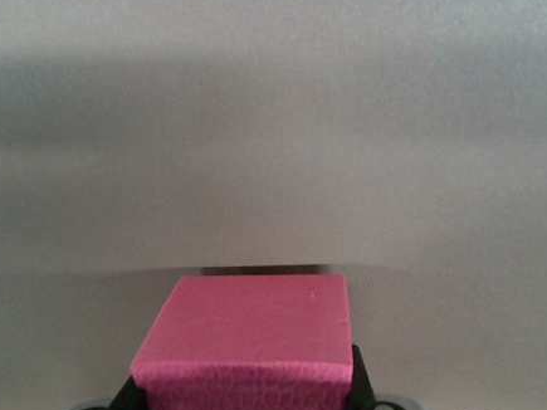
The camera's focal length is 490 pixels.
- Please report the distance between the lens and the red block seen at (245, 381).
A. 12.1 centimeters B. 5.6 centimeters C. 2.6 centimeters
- A
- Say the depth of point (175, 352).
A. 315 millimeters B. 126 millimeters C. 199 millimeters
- B
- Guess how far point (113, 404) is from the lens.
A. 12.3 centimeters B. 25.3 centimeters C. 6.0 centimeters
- A
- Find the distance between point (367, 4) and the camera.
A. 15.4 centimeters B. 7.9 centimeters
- A
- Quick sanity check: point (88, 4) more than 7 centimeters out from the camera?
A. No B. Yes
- B
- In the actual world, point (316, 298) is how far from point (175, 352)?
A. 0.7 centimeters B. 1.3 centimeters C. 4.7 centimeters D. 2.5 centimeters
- C
